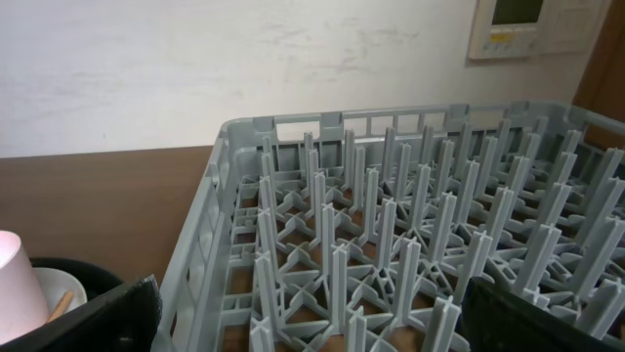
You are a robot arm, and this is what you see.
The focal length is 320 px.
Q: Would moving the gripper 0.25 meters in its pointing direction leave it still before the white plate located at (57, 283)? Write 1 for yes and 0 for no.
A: 0
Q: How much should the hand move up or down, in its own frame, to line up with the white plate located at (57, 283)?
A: down by 0.146 meters
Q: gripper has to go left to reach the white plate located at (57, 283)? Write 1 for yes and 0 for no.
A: 1
